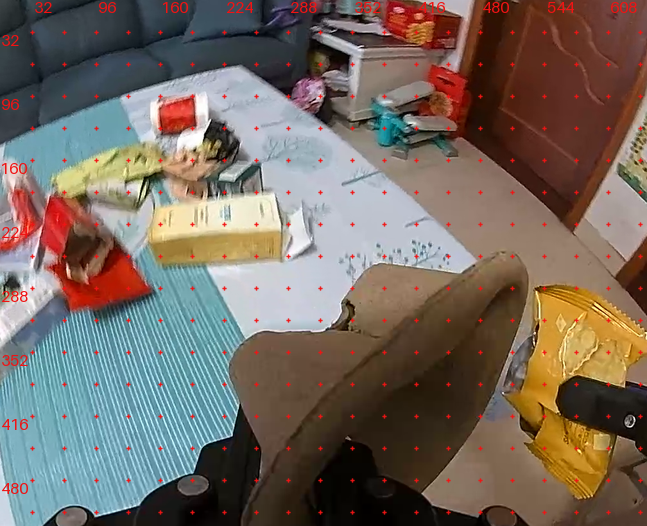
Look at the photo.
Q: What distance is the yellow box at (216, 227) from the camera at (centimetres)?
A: 32 centimetres or so.
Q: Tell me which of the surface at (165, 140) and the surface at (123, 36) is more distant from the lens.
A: That's the surface at (123, 36).
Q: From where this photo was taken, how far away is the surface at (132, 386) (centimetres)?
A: It's roughly 26 centimetres from the lens.
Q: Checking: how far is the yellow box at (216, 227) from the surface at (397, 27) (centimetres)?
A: About 191 centimetres apart.
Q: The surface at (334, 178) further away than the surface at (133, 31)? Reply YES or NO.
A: NO
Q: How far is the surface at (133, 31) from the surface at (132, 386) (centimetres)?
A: Close to 207 centimetres.
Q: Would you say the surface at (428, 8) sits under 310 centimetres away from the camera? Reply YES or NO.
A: YES
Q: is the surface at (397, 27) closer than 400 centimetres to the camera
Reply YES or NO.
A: YES
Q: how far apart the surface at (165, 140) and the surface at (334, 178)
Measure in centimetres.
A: The distance is about 24 centimetres.
